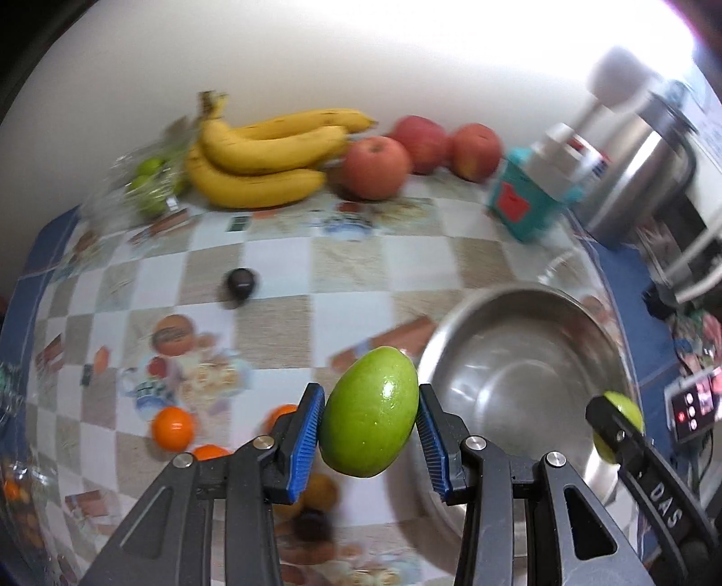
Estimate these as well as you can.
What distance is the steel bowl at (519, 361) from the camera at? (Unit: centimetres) approximately 21.8 cm
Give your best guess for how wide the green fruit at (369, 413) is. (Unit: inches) approximately 1.3 in
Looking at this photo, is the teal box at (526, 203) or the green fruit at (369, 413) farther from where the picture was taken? the teal box
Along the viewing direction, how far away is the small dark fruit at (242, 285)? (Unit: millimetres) approximately 207 mm
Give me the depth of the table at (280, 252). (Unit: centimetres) approximately 24.4 cm
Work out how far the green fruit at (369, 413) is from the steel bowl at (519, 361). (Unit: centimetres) approximately 18.5 cm
